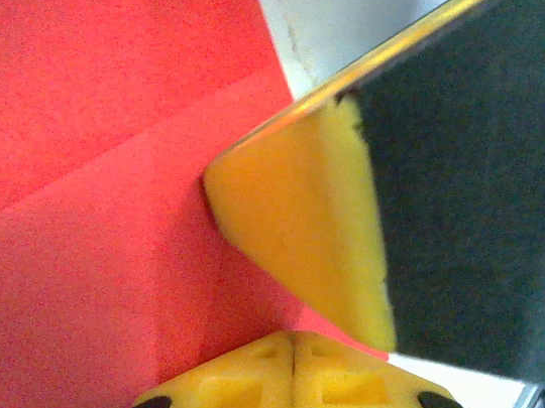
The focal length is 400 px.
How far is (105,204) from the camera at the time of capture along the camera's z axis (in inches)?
2.60

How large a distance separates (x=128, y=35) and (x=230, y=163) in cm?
2.6

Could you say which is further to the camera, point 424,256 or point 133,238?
point 133,238

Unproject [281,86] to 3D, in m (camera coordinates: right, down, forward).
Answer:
(0.002, -0.025, 0.083)

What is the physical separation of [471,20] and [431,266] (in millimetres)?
26

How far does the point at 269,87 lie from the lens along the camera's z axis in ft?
0.266

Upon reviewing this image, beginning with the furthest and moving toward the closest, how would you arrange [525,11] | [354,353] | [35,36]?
[354,353] > [35,36] > [525,11]

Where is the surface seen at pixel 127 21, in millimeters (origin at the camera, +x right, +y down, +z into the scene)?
(-23, -29, 63)

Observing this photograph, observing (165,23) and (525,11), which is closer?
(525,11)

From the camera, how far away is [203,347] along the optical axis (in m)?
0.082

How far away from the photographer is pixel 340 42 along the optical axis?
9.1 centimetres

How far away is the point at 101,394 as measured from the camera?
71mm

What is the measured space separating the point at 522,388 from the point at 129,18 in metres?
0.249

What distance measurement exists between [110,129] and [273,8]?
4.0cm

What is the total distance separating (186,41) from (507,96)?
5.3 centimetres

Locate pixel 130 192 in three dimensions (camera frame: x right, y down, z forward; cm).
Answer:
(-2.4, -0.2, 6.8)

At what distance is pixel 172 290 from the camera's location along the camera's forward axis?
0.248ft

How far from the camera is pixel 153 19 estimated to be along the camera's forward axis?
0.066 m

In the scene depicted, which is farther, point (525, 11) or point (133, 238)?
point (133, 238)

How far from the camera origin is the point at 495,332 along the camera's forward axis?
0.048 metres

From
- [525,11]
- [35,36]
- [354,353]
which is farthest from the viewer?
[354,353]

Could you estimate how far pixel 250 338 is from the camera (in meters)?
0.088
